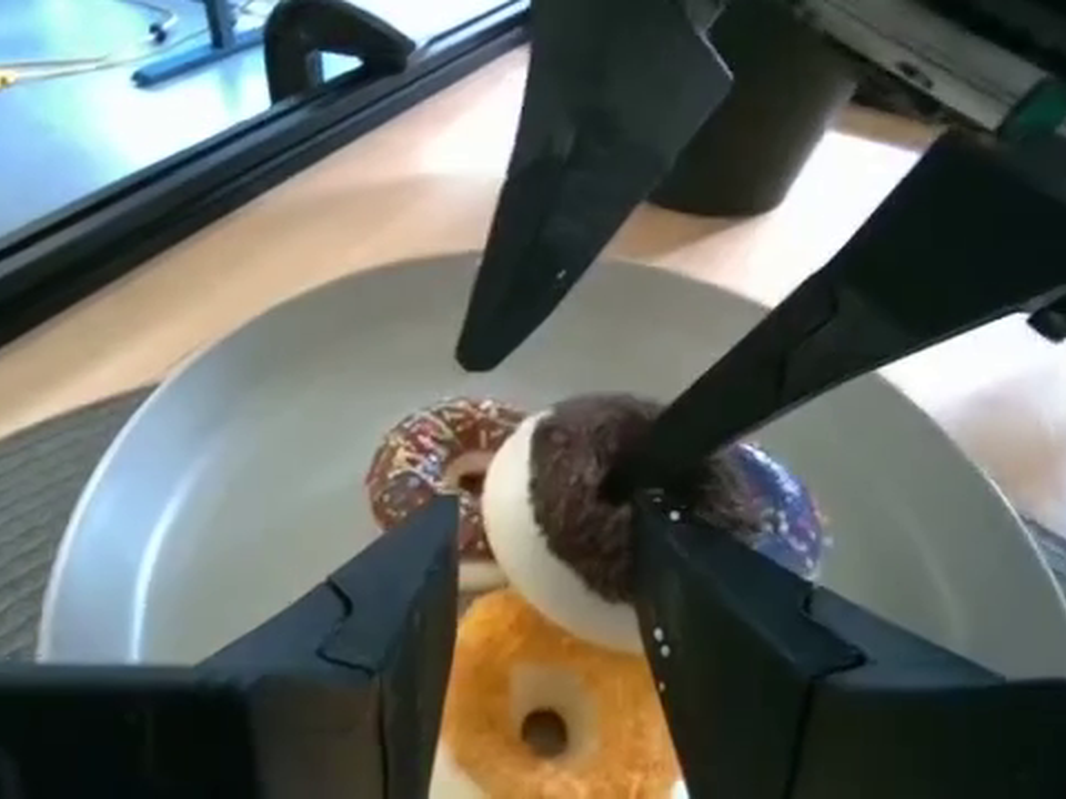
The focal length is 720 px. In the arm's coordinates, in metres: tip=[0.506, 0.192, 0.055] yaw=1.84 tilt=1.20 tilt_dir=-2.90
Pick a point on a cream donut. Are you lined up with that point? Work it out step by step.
Cream donut: pixel (554, 529)
Spot straight below the gripper: (535, 564)
Offset right in the image ~ 0.003 m
Offset up in the image ~ 0.004 m
Image right, in the arm's axes = (cos(yaw), sin(yaw)) = (cos(1.84), sin(1.84)) = (-0.266, 0.964)
Image up, in the arm's axes = (-sin(yaw), cos(yaw)) = (-0.964, -0.266)
Move = offset right * image right + offset up * image up = 0.003 * (-0.266, 0.964) + 0.004 * (-0.964, -0.266) = (-0.005, 0.002) m
Target = tip + move = (0.506, 0.192) + (-0.005, 0.002) = (0.501, 0.194) m
Distance to move = sqrt((-0.005)**2 + 0.002**2) = 0.005 m
Lined up (within 0.02 m)? 0.005 < 0.02, so yes
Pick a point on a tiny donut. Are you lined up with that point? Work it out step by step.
Tiny donut: pixel (436, 451)
Spot straight below the gripper: (535, 564)
Offset right in the image ~ -0.016 m
Offset up in the image ~ 0.042 m
Image right, in the arm's axes = (cos(yaw), sin(yaw)) = (cos(1.84), sin(1.84)) = (-0.266, 0.964)
Image up, in the arm's axes = (-sin(yaw), cos(yaw)) = (-0.964, -0.266)
Move = offset right * image right + offset up * image up = -0.016 * (-0.266, 0.964) + 0.042 * (-0.964, -0.266) = (-0.036, -0.027) m
Target = tip + move = (0.506, 0.192) + (-0.036, -0.027) = (0.470, 0.165) m
Distance to move = sqrt((-0.036)**2 + (-0.027)**2) = 0.045 m
Lined up (within 0.02 m)? 0.045 >= 0.02, so no
